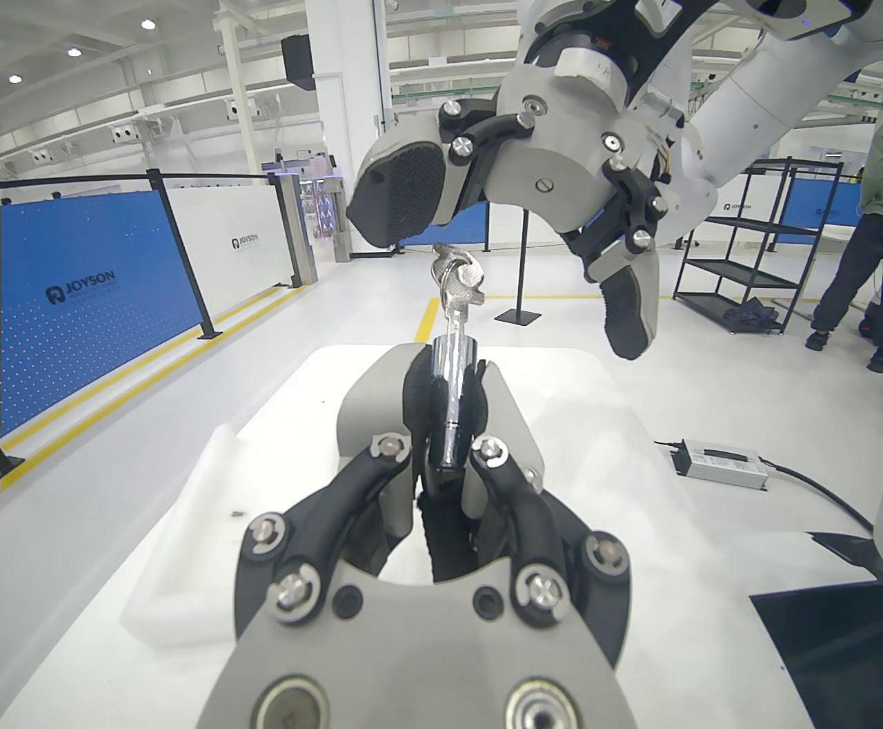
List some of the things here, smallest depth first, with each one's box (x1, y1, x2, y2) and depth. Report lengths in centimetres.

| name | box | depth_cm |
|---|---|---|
| silver power adapter | [672, 440, 768, 489] | 109.2 |
| black stanchion post | [146, 168, 222, 340] | 205.6 |
| black metal shelf rack | [673, 157, 843, 333] | 245.5 |
| black stanchion post | [495, 209, 541, 326] | 253.3 |
| white barrier panel | [168, 185, 293, 318] | 286.9 |
| black wall speaker | [281, 35, 316, 91] | 378.3 |
| white barrier panel | [488, 203, 564, 250] | 481.9 |

